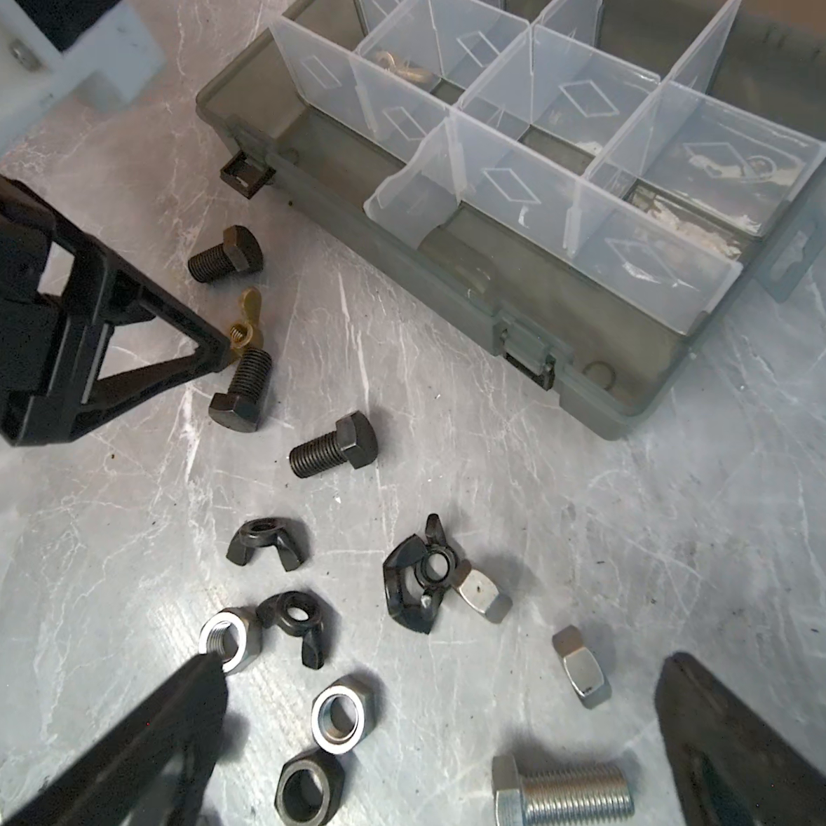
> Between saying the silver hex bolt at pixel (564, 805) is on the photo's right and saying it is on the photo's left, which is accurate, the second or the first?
the first
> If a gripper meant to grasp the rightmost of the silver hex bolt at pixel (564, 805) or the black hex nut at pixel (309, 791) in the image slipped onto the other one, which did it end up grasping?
the black hex nut
